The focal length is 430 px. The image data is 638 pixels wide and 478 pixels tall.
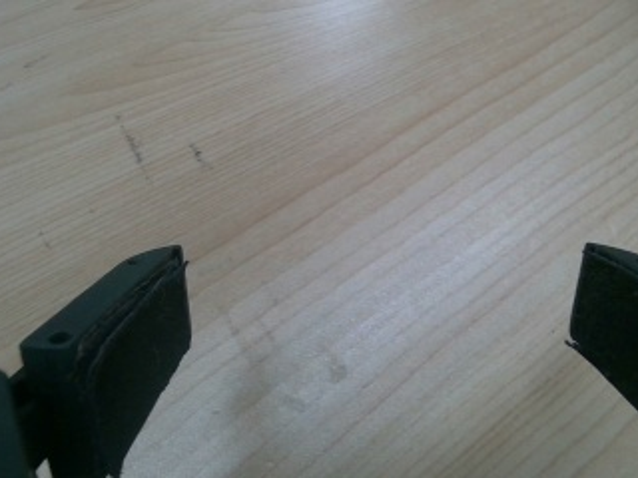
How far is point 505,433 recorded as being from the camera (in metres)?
0.128

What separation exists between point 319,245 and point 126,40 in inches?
5.79

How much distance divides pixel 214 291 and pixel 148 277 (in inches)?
2.89

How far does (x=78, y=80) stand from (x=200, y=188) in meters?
0.088

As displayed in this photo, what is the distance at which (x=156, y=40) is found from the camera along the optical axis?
21.2 centimetres

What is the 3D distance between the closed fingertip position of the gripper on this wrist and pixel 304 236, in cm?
5.2

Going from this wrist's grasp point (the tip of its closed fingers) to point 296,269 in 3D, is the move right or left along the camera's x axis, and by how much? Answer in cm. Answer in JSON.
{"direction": "left", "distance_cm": 2.2}

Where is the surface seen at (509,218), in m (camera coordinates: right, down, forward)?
(0.072, -0.008, 0.160)

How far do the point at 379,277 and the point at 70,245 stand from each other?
0.115 m

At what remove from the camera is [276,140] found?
18.2cm

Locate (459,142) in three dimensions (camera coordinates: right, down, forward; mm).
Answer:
(58, -40, 177)

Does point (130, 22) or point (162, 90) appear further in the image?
point (130, 22)

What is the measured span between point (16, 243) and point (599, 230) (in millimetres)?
217

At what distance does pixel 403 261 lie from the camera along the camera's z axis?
155 millimetres

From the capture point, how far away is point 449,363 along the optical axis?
0.452 feet

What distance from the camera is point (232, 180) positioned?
0.570ft

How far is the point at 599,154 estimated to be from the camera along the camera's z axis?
6.74 inches

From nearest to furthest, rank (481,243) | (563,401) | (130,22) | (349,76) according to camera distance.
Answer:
1. (563,401)
2. (481,243)
3. (349,76)
4. (130,22)

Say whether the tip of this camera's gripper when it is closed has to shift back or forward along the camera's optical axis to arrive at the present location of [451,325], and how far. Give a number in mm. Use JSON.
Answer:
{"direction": "forward", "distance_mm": 30}

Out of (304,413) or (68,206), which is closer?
(304,413)

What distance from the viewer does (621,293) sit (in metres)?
0.079

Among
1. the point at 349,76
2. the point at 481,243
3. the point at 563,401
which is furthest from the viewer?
the point at 349,76

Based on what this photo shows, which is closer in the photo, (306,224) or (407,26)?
(306,224)

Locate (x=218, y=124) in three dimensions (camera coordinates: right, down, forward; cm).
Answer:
(-4.3, -4.9, 18.7)

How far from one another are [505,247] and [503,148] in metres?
0.046

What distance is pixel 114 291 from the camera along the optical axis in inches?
2.92

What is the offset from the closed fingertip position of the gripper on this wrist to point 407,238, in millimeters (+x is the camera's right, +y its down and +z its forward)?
(19, -8, 45)
